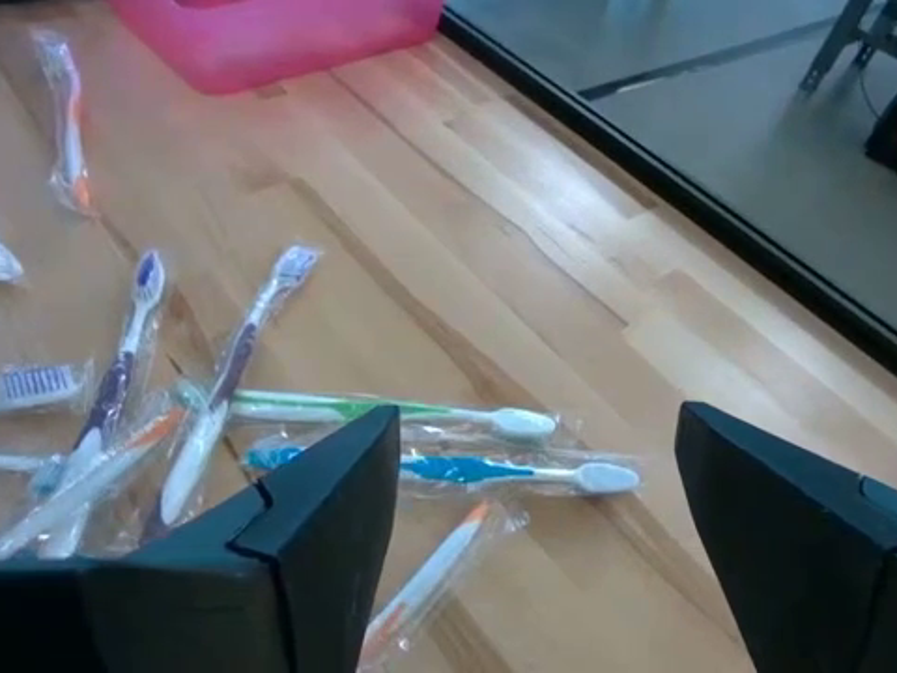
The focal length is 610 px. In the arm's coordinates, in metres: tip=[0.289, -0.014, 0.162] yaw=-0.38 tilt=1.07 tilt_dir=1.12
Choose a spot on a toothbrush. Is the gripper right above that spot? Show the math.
Toothbrush: at (64, 539)
Where the gripper would land: (467, 663)
Gap right in the image: about -0.152 m
Gap up in the image: about 0.028 m
Image right, in the arm's axes = (cos(yaw), sin(yaw)) = (cos(-0.38), sin(-0.38)) = (0.929, -0.371)
Image up, in the arm's axes = (-sin(yaw), cos(yaw)) = (0.371, 0.929)
Move = gap right * image right + gap up * image up = -0.152 * (0.929, -0.371) + 0.028 * (0.371, 0.929) = (-0.131, 0.082) m
New position = tip + move = (0.289, -0.014) + (-0.131, 0.082) = (0.158, 0.068) m
Distance to move = sqrt((-0.131)^2 + 0.082^2) = 0.155 m
Lined up (within 0.02 m)? 0.155 >= 0.02, so no
